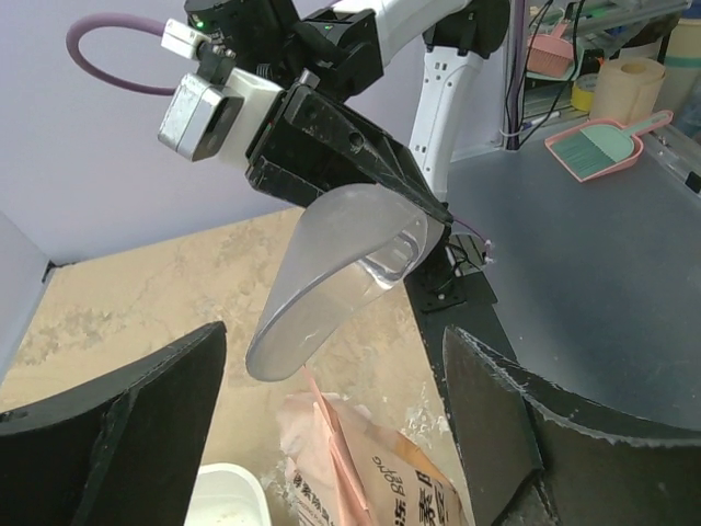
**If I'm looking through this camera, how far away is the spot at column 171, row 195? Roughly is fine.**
~88 cm

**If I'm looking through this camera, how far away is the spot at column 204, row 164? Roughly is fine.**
~84 cm

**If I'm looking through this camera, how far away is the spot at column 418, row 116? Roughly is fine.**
~56 cm

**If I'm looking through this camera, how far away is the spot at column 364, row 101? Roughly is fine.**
~81 cm

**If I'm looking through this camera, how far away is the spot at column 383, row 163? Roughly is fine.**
~27 cm

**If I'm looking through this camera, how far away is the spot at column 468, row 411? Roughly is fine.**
~12 cm

